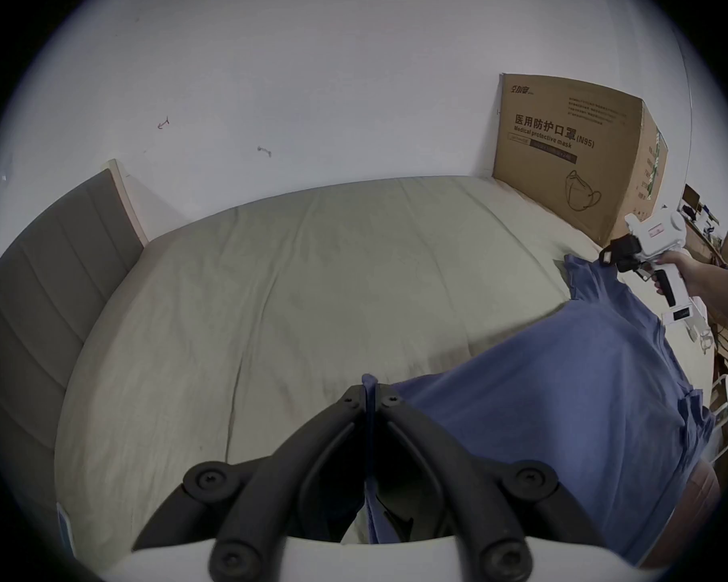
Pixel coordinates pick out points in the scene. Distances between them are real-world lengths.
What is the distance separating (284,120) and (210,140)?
258 mm

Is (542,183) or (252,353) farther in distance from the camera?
(542,183)

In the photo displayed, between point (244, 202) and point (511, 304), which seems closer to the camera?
point (511, 304)

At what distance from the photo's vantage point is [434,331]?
10.57 inches

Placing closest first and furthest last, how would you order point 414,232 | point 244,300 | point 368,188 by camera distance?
point 244,300 < point 414,232 < point 368,188

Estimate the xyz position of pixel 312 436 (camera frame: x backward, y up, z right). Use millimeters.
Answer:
(-67, -50, -18)

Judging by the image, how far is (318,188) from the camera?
715 mm

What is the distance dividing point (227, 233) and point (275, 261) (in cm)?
25.3

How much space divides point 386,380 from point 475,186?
0.775 metres

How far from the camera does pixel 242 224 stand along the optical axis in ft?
1.838

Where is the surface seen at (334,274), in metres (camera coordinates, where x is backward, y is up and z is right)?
(-0.364, 0.027, -0.047)

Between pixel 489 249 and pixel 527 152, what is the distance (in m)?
0.624

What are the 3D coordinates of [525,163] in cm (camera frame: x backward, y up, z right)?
(-64.4, 49.6, 61.9)

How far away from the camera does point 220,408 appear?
20.3 cm

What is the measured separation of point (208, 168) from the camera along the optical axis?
588mm

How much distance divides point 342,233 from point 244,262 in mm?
210

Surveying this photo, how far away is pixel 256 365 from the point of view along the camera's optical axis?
246 mm

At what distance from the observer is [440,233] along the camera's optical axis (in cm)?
44.4

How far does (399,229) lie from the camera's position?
18.21 inches

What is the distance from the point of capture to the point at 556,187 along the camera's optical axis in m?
0.546

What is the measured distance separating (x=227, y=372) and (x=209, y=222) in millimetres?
602

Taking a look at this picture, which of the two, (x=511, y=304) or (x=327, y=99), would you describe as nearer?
(x=511, y=304)

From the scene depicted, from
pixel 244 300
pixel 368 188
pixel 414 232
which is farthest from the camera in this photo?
pixel 368 188
